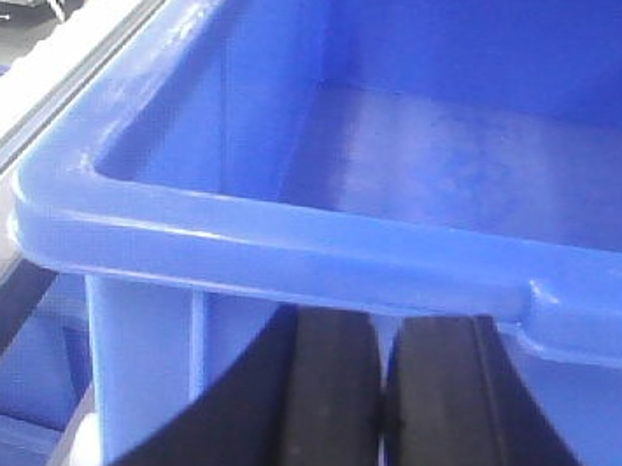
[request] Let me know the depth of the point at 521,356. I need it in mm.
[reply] 192
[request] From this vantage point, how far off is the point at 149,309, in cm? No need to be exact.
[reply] 21
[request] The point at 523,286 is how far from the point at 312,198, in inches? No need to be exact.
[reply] 13
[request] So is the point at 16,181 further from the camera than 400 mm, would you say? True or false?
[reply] False
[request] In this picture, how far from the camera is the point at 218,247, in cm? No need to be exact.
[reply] 19
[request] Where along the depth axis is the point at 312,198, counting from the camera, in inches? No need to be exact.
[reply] 20
